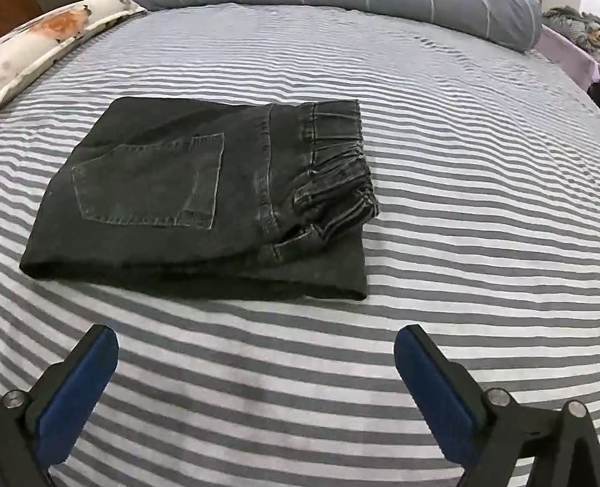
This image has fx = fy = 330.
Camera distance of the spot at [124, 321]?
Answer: approx. 20.6 centimeters
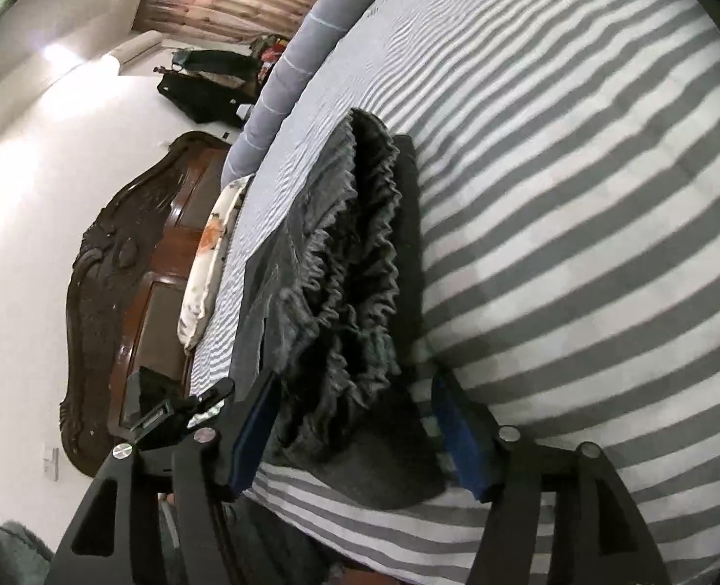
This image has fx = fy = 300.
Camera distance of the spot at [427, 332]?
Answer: approx. 11.6 centimeters
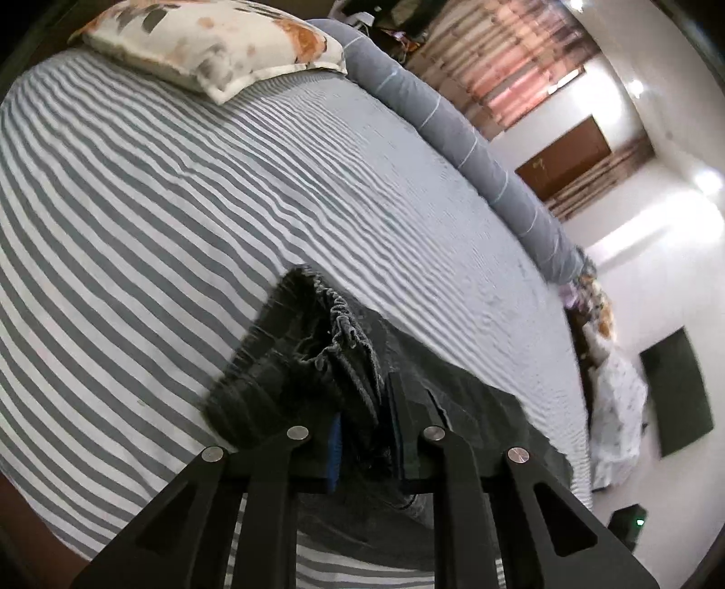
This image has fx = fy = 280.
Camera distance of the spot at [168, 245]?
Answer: approx. 17.5 centimeters
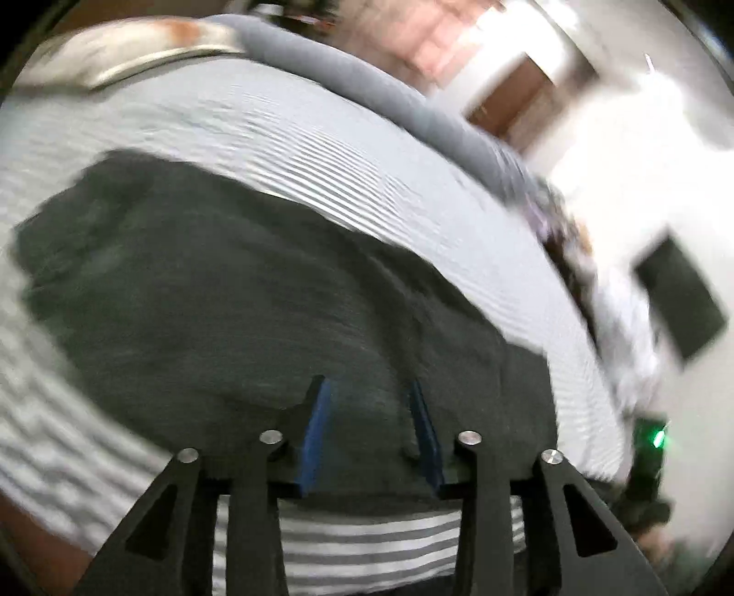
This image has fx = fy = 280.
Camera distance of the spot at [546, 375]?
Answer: approx. 36.8 centimeters
